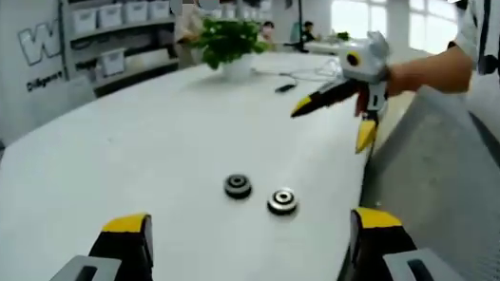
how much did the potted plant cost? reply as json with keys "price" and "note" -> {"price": null, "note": "can't tell the price from a photo"}
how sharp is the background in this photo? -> soft and a bit blurry
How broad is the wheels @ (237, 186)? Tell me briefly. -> About 4.1 centimeters.
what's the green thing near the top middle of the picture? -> it's a leafy green plant in a white pot.
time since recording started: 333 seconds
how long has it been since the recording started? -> it's been 333 seconds since the recording started.
